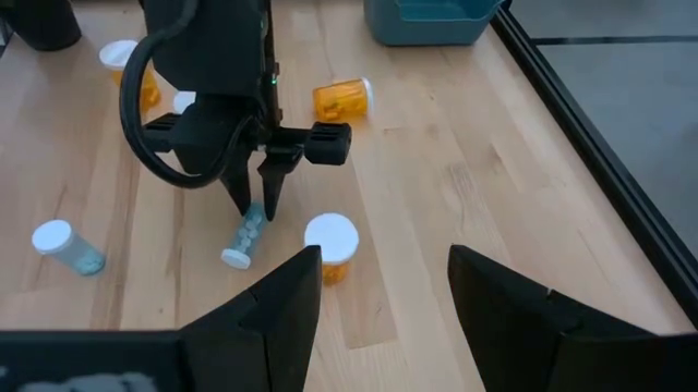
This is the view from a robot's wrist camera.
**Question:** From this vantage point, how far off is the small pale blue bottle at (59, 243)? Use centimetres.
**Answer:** 26.8 centimetres.

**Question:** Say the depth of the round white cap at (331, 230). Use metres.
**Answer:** 0.293 metres.

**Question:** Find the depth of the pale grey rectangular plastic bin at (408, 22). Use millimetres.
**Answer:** 497 millimetres.

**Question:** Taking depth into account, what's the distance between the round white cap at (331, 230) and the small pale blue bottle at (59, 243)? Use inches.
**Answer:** 8.2 inches.

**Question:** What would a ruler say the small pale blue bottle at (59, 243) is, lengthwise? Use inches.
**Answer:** 2.4 inches.

